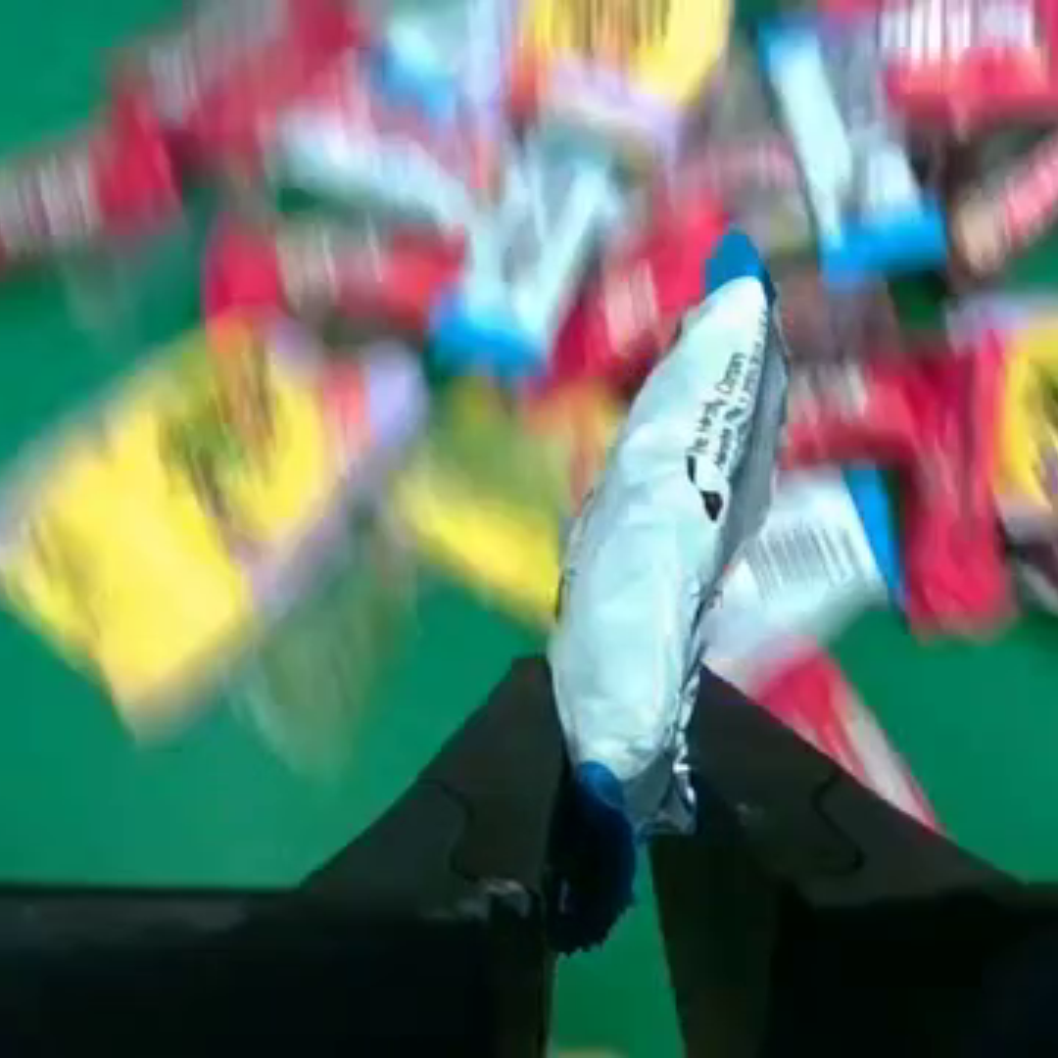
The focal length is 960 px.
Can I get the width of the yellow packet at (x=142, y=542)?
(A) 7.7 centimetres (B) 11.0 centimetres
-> B
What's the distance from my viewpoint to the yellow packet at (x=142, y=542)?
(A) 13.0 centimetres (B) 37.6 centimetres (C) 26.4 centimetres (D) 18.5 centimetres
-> C
